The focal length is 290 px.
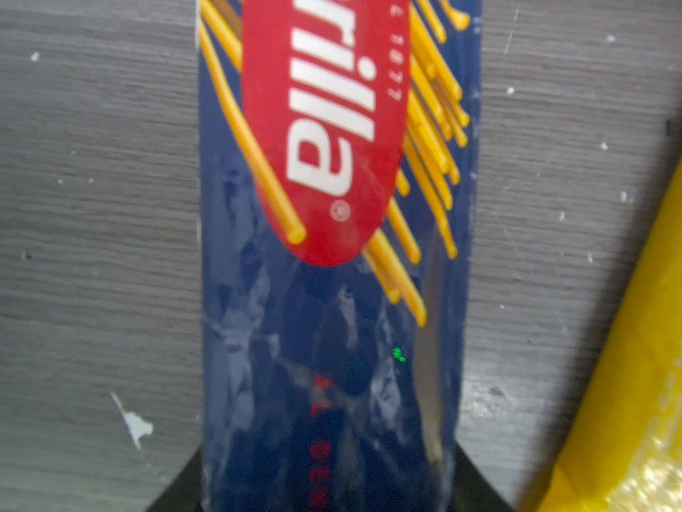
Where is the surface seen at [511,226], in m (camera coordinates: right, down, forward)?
(0.058, -0.009, 0.100)

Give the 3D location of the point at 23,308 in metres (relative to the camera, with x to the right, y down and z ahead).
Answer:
(-0.113, 0.017, 0.096)

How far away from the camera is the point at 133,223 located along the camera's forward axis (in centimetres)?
9.6

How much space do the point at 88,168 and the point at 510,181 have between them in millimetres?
147

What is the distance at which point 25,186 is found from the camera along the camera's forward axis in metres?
0.094

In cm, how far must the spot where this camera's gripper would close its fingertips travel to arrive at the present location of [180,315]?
5.8

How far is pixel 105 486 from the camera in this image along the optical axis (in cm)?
10.0

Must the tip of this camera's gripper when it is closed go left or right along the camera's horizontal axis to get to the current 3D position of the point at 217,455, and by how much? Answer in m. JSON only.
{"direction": "left", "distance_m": 0.018}

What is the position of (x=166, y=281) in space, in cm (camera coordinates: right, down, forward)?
(-6.2, 0.8, 9.7)

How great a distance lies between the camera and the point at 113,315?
9.7 centimetres

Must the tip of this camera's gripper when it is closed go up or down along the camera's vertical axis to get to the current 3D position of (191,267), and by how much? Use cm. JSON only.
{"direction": "up", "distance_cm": 4.3}

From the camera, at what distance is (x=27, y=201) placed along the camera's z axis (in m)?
0.094

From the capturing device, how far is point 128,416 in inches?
3.91

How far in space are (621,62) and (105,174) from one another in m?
0.180

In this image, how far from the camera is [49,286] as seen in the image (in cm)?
9.6

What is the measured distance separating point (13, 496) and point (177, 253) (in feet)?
0.330

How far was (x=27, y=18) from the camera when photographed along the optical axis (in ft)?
0.299

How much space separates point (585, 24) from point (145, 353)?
7.26 inches

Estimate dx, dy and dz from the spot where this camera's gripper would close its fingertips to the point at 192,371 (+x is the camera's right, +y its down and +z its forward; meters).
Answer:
(-0.047, -0.009, 0.004)

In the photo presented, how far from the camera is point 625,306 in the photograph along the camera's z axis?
98 mm

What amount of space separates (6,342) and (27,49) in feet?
0.318

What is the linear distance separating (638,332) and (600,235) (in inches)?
1.16
